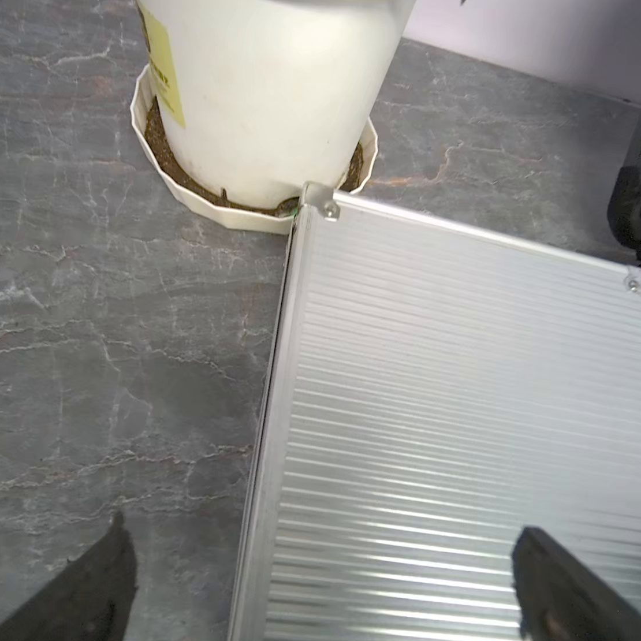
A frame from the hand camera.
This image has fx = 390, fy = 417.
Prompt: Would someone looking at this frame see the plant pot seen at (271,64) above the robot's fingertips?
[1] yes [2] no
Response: 1

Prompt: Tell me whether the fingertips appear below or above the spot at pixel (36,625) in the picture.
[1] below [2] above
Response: 2

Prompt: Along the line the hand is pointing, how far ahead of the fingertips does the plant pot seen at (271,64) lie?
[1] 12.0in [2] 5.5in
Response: 2

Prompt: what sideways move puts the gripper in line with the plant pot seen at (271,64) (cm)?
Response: left 1.9cm

